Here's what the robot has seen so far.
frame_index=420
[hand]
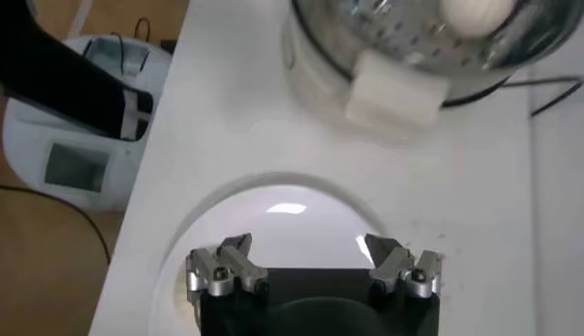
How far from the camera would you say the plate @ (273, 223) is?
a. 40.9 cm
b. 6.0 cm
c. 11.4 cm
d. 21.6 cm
a
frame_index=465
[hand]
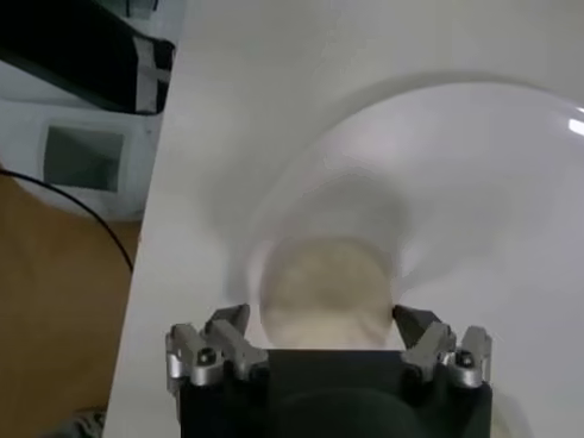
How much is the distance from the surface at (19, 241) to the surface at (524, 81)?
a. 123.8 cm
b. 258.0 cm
a
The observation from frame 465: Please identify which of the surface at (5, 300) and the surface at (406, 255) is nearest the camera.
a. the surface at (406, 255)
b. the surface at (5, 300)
a
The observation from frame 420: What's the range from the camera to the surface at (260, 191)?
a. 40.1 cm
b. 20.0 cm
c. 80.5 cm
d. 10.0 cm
a
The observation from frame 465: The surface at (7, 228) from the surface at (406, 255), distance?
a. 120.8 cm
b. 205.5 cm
a
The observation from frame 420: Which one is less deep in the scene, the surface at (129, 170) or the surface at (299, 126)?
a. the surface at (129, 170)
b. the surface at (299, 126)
b
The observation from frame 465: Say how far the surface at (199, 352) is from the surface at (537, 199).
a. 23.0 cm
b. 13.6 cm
a
